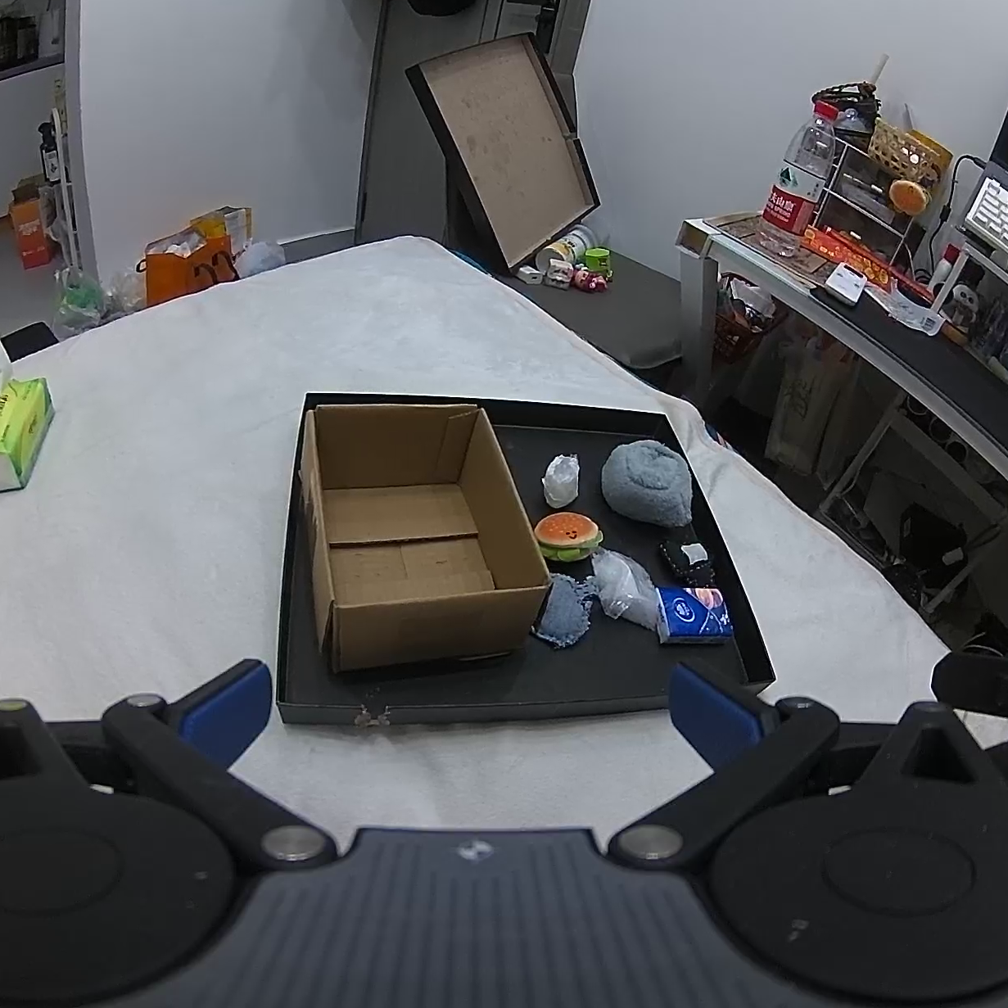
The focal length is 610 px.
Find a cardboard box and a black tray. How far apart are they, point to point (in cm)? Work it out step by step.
Cardboard box: at (428, 566), depth ≈ 53.3 cm
Black tray: at (619, 669), depth ≈ 50.4 cm
Offset across the image ≈ 18.7 cm
Depth offset = 53.3 - 50.4 = 2.9 cm
Distance = sqrt(offset across the image^2 + depth offset^2) = sqrt(18.7^2 + 2.9^2) = 18.9 cm
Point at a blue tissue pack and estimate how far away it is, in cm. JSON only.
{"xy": [692, 614], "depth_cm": 52.8}
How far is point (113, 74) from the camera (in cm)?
105.3
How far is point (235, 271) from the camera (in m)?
1.517
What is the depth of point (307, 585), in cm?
50.0
